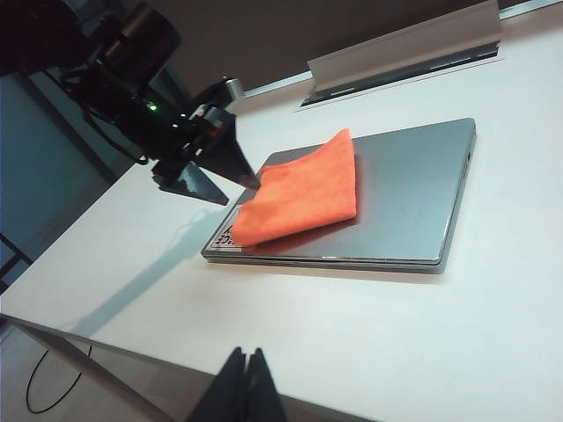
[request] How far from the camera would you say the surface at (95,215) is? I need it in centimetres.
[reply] roughly 94 centimetres
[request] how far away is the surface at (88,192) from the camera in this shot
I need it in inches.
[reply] roughly 130 inches
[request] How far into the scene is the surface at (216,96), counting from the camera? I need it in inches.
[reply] roughly 18 inches
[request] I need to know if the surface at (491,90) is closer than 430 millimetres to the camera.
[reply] no
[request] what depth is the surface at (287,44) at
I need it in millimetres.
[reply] roughly 902 millimetres
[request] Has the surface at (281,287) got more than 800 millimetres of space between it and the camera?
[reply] no
